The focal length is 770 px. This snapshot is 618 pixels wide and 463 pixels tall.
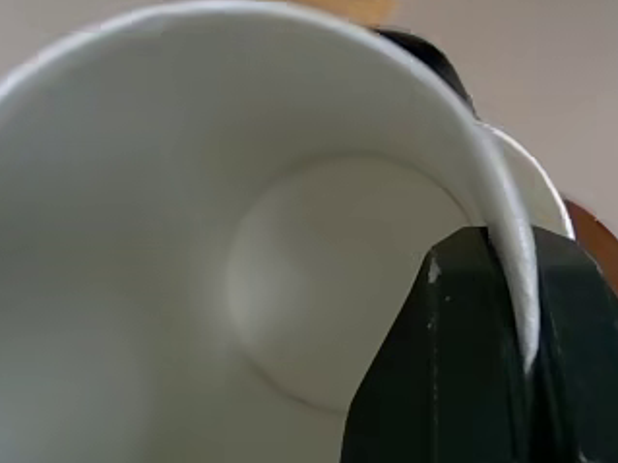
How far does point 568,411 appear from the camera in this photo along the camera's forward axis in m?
0.060

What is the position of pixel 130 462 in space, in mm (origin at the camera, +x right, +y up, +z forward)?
(-25, -32, 113)

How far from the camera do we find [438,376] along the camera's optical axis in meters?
0.063

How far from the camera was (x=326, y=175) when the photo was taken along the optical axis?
139mm

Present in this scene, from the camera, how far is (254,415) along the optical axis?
142 mm

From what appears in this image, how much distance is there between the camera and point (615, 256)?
0.735 ft

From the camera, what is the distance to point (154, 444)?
0.399ft

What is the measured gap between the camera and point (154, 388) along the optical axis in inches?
5.07

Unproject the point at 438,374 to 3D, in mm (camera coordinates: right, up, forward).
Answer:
(11, -12, 63)

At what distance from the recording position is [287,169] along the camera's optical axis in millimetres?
139

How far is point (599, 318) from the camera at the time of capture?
6.5cm

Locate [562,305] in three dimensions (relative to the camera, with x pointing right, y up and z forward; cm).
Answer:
(2.3, -0.7, 6.7)

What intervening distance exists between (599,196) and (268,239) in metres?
0.134

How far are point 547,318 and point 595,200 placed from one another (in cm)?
18.3
